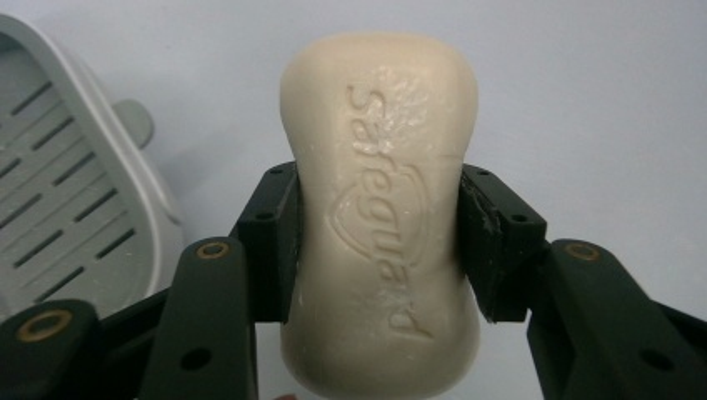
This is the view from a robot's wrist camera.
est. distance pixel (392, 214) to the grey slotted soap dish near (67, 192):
13.0 cm.
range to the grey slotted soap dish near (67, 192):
13.4 cm.
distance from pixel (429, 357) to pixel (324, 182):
4.2 cm.
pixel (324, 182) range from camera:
7.7 cm.
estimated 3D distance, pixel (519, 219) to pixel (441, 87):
3.1 cm.
